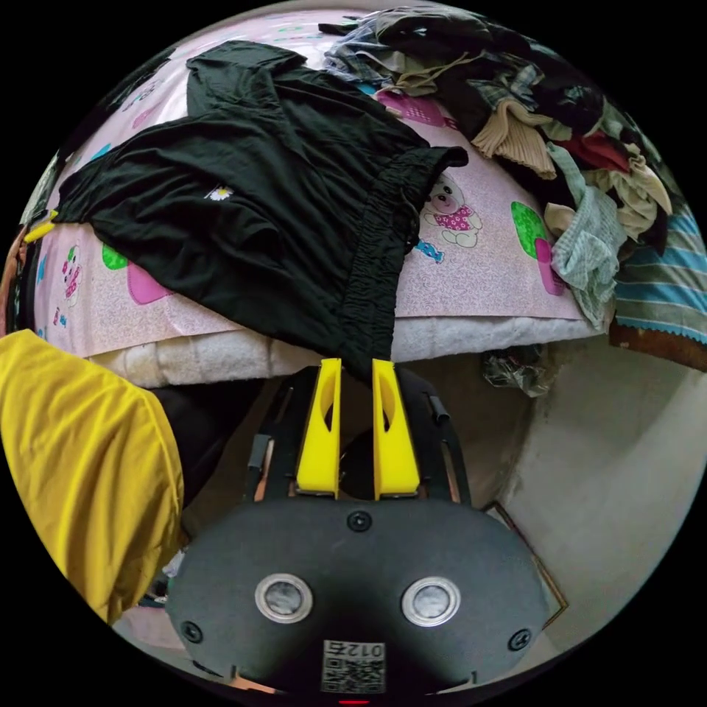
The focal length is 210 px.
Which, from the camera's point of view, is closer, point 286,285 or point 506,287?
point 286,285

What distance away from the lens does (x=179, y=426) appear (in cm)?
18.8

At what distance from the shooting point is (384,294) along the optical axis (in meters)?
0.186

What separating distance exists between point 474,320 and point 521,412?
56.63 inches

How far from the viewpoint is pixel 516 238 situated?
0.725ft

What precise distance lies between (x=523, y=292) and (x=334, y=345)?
290 mm

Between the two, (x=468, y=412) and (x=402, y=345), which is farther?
(x=468, y=412)

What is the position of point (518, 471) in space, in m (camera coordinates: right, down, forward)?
(1.359, 0.917, 1.207)

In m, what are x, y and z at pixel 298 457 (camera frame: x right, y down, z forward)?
(-0.019, 0.034, 0.065)

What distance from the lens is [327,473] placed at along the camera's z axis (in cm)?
6.0

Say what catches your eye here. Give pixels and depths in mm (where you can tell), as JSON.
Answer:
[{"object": "pants", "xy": [242, 199], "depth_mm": 146}, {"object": "gathered waistband", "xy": [376, 257], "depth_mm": 181}, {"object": "yellow sleeve", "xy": [82, 457]}]

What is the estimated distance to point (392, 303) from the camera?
0.616 ft

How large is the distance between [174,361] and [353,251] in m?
0.215

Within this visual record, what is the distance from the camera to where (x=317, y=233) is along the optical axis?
0.565ft

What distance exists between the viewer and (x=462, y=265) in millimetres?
209

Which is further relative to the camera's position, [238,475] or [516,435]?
[516,435]

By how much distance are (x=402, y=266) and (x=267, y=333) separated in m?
0.143

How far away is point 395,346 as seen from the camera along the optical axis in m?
0.215
